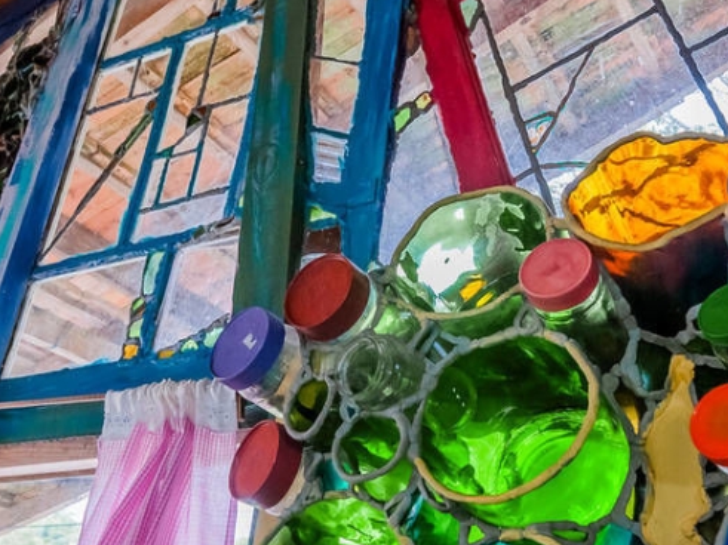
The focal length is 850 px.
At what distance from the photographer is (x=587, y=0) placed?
5.12 feet

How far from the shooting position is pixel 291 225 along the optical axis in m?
1.46

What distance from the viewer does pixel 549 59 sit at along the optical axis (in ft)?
5.08

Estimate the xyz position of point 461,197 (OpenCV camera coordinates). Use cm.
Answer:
(12, -9, 101)

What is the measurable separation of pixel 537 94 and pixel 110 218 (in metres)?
1.14

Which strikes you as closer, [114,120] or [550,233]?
[550,233]

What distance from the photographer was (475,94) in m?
1.48

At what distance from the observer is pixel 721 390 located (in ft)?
2.15

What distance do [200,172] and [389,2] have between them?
1.93 feet

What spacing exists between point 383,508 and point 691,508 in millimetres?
306

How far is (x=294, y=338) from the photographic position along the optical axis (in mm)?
1008

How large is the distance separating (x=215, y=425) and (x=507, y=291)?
66 centimetres

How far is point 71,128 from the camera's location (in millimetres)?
2320

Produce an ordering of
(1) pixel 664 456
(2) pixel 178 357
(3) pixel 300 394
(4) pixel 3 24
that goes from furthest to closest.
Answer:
(4) pixel 3 24
(2) pixel 178 357
(3) pixel 300 394
(1) pixel 664 456

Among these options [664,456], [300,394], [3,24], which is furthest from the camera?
[3,24]

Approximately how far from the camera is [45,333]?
2062 millimetres

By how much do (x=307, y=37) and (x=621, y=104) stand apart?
0.65m

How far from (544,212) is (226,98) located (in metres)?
1.28

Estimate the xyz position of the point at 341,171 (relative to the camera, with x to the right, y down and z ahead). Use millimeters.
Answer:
(-36, -182, 1538)

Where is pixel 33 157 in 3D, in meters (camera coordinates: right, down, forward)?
(-0.83, -0.29, 2.26)

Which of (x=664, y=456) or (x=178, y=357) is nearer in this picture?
(x=664, y=456)

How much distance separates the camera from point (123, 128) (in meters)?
2.28

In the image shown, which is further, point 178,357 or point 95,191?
point 95,191
